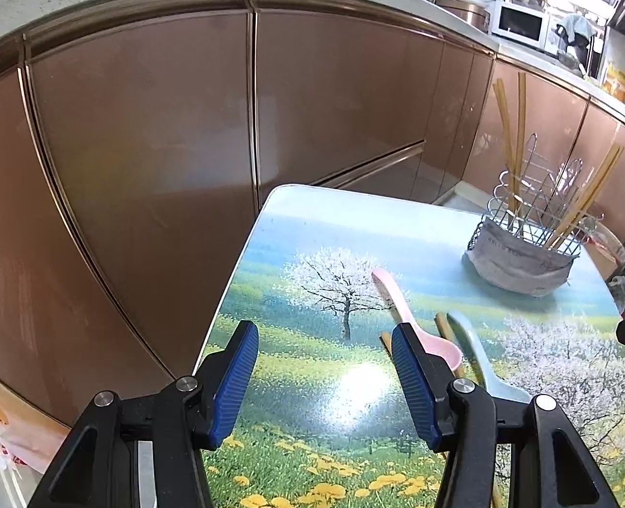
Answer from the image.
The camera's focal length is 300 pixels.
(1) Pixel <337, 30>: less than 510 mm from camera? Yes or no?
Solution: yes
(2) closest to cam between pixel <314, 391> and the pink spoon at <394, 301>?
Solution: pixel <314, 391>
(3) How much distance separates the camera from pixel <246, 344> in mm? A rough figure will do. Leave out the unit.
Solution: 104
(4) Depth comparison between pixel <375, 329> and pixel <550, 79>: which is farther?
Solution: pixel <550, 79>
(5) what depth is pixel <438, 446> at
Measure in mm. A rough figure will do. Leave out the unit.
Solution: 60
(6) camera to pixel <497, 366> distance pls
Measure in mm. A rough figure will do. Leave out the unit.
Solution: 239
